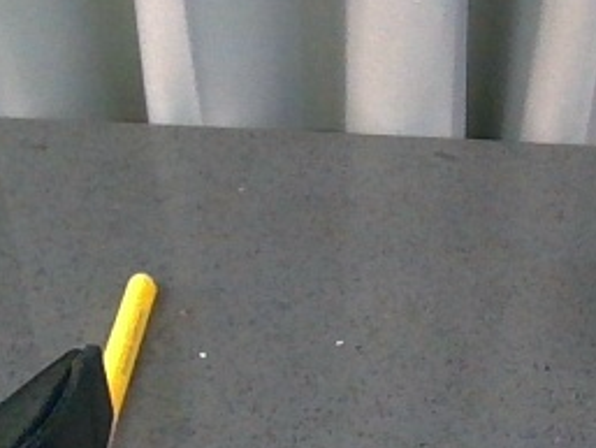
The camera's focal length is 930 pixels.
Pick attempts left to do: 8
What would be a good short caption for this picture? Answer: Yellow stick-like object on a grey surface
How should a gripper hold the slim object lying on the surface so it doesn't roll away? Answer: Grip it gently across its middle.
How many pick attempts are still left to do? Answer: There are 8 pick attempts left to do.
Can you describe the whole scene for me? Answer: A slim yellow object with a rounded end lies on a dark grey, speckled surface, partly hidden by a black gripper finger at the lower left. A few tiny pale specks are scattered on the surface. Behind it hang pale, curtain-like folds.
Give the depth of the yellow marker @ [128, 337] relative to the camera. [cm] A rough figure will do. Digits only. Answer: 47
